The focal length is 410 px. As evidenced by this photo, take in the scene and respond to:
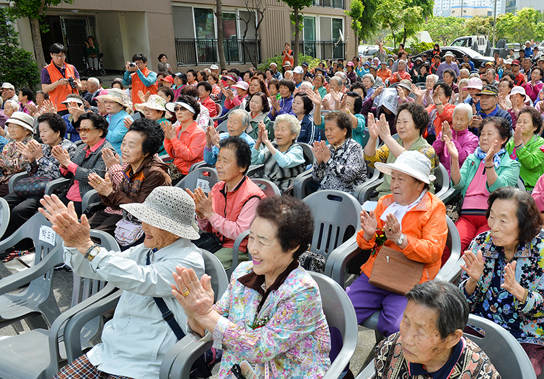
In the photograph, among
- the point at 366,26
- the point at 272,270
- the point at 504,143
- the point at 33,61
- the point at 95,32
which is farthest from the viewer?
the point at 366,26

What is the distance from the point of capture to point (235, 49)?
20172 mm

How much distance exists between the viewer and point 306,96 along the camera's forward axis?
568 centimetres

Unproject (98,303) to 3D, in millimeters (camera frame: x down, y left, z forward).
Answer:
(641, 981, 2338)

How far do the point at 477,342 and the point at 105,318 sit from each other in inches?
96.9

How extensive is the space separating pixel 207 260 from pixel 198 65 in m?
17.4

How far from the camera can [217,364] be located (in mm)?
2809

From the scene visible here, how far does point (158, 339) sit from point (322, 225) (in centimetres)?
159

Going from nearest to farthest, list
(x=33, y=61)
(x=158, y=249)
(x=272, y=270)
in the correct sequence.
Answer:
(x=272, y=270)
(x=158, y=249)
(x=33, y=61)

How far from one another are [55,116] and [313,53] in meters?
22.9

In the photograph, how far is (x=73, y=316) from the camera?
2229 millimetres

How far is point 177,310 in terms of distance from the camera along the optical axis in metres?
2.17

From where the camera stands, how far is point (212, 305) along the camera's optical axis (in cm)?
184

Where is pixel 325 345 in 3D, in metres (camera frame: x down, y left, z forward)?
(0.69, -0.23, 1.82)

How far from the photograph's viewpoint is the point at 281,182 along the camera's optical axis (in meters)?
4.39

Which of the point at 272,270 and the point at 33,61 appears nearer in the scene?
the point at 272,270

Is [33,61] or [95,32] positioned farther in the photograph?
[95,32]

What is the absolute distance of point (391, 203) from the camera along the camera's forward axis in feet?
9.23

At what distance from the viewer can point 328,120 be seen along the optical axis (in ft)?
12.8

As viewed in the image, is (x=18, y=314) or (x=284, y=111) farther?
(x=284, y=111)

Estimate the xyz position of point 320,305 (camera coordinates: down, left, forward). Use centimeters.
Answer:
(50, -21, 179)

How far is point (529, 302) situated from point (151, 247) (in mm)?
1984

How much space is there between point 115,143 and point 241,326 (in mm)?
3995
